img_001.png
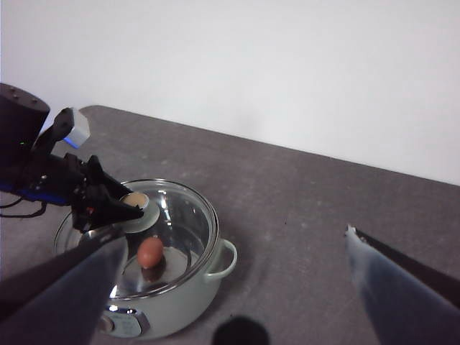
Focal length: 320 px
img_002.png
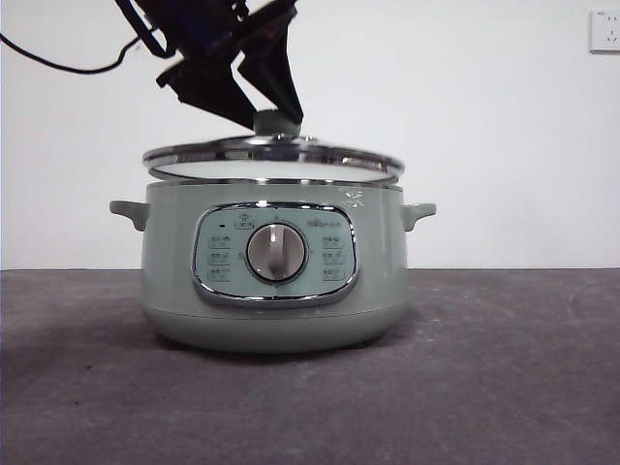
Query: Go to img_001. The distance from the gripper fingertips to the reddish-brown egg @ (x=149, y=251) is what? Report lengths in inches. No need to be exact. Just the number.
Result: 17
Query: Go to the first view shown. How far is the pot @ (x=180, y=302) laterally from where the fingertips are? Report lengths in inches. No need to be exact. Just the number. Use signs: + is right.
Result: -3
